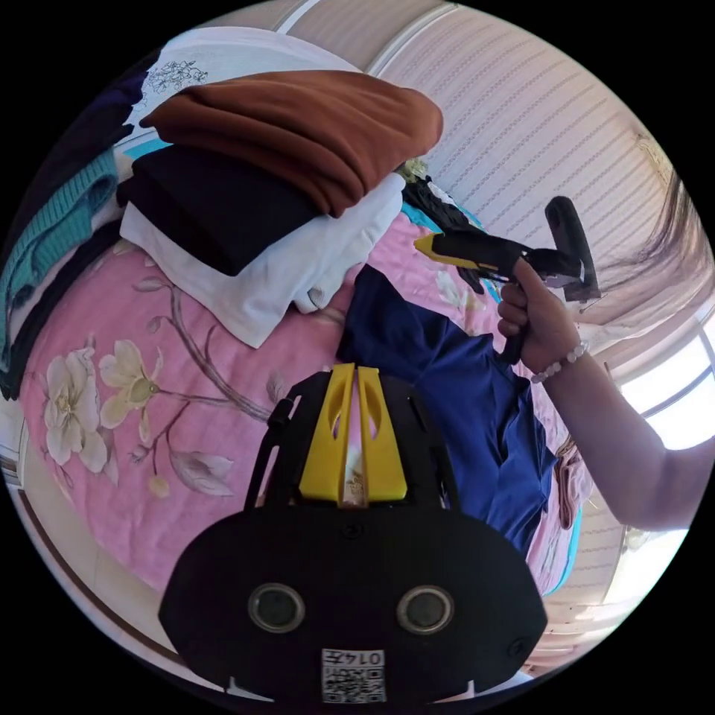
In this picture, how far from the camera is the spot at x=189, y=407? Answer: Approximately 144 millimeters
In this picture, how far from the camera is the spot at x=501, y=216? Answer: Approximately 1206 millimeters
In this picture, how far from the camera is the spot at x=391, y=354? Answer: Approximately 268 millimeters
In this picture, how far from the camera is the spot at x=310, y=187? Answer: Approximately 133 millimeters
